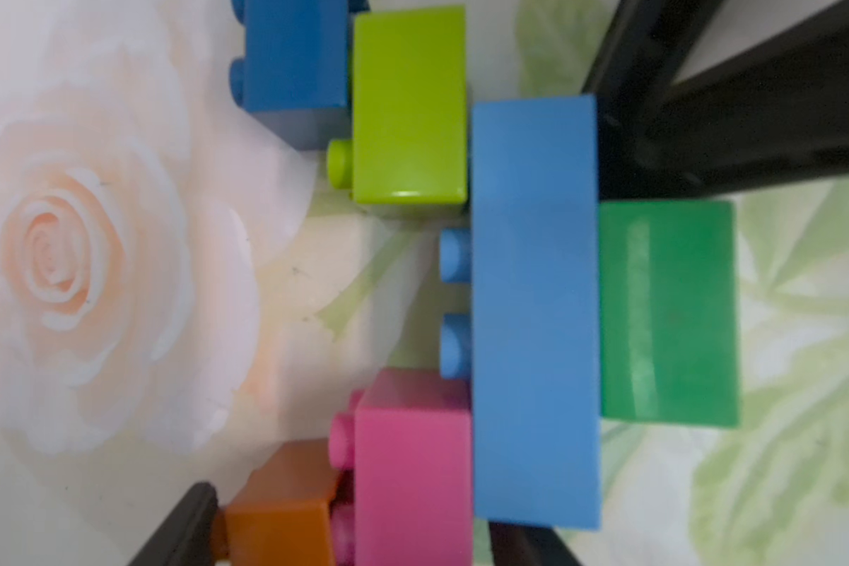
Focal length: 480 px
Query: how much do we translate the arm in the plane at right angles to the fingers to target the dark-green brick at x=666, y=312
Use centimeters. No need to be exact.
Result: right: 5 / up: 5
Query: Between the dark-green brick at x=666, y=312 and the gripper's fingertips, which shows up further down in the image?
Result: the gripper's fingertips
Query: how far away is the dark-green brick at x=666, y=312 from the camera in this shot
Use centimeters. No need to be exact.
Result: 7
